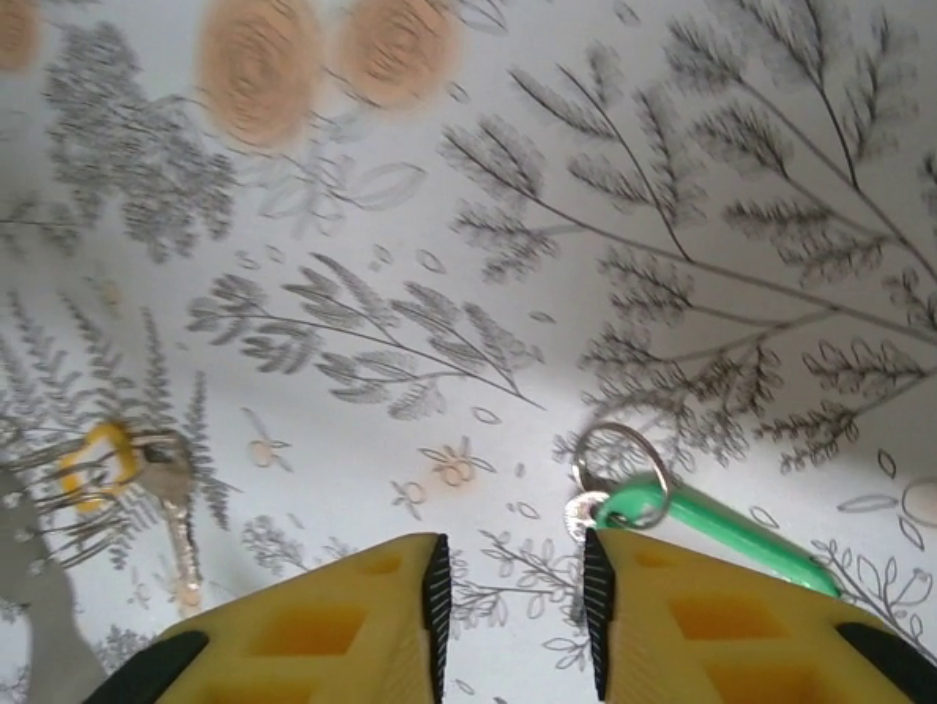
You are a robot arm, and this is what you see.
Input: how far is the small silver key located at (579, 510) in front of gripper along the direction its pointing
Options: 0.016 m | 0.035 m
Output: 0.035 m
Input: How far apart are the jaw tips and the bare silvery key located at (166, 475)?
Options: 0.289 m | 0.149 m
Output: 0.149 m
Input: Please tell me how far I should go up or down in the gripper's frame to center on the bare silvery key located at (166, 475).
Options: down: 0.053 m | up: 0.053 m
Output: down: 0.053 m
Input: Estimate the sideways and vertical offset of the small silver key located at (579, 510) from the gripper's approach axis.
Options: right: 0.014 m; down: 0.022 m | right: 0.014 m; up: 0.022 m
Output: right: 0.014 m; down: 0.022 m
